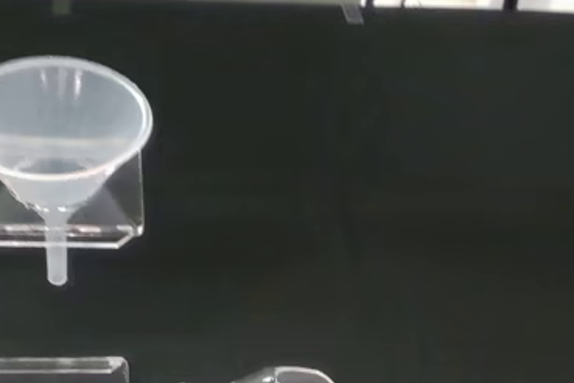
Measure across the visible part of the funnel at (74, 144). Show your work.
Physical size ≈ 7.9 cm
Opposite edges: (8, 188), (146, 98)
Size in pixels = √((146 - 8)² + (188 - 98)²) = 165 px
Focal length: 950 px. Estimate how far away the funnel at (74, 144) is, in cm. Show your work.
Depth = focal length · physical size / size in pixels = 950 · 7.9 / 165 = 45.5 cm
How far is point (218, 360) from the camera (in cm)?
62.9
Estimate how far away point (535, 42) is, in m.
1.011
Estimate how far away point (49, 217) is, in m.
0.442
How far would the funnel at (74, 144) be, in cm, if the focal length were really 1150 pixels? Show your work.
Depth = focal length · physical size / size in pixels = 1150 · 7.9 / 165 = 55.1 cm
